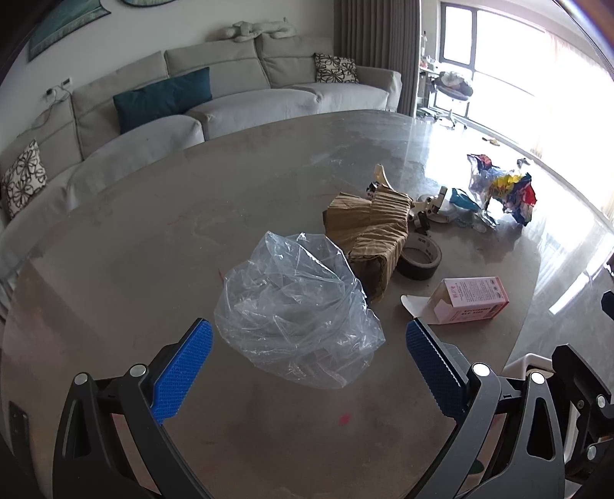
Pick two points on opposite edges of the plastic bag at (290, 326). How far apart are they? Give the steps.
Real size ≈ 7.9 cm
Edge pixels: (254, 364), (349, 266)
Size in pixels = √((349 − 254)² + (364 − 266)²) = 136 px
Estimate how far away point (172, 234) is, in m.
0.254
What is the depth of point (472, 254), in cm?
22.2
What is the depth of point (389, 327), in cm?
17.1
